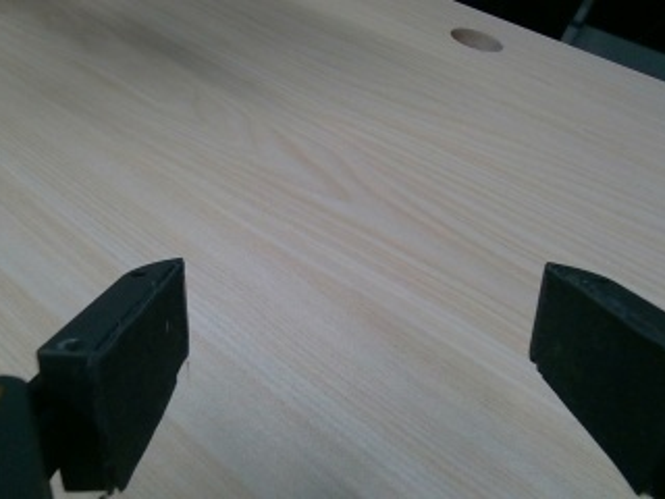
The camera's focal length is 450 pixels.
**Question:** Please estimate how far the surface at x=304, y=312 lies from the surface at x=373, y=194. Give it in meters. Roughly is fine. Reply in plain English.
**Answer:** Going straight from the surface at x=304, y=312 to the surface at x=373, y=194 covers 0.08m.

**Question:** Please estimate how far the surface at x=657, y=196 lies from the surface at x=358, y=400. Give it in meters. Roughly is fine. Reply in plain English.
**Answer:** Going straight from the surface at x=657, y=196 to the surface at x=358, y=400 covers 0.25m.

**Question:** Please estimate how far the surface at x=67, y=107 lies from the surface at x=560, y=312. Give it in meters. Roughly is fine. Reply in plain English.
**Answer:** Going straight from the surface at x=67, y=107 to the surface at x=560, y=312 covers 0.26m.

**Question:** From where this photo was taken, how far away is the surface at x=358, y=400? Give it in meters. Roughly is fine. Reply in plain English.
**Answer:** The camera is separated from the surface at x=358, y=400 by 0.16m.

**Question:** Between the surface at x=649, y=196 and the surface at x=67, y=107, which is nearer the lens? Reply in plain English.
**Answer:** Of the surface at x=67, y=107 and the surface at x=649, y=196, the lower depth value goes to the surface at x=67, y=107.

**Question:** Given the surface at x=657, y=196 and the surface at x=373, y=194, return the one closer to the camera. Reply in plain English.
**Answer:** Between the surface at x=657, y=196 and the surface at x=373, y=194, the lens is nearest to the surface at x=373, y=194.

